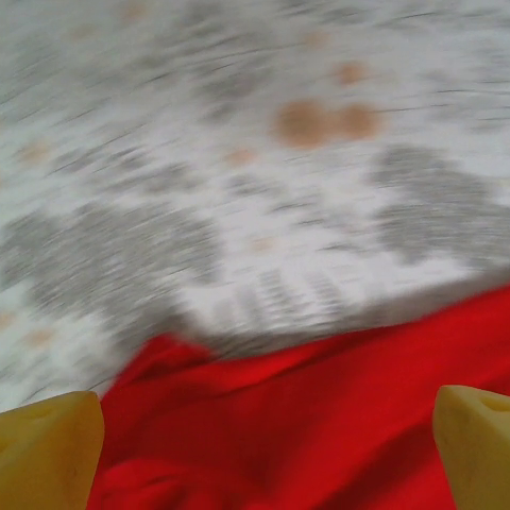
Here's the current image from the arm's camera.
Horizontal alignment with the red cloth near x=321, y=424 requires moving which way, left or right?
1) left
2) right
-> 2
How far ahead, along the approach direction, is the red cloth near x=321, y=424 from the gripper fingers?
1) 4.3 in
2) 41.5 in
3) 19.5 in
4) 9.1 in
-> 1
Before grasping, in my camera's picture, do I need to go up or down to point straight at the red cloth near x=321, y=424?
1) up
2) down
-> 2
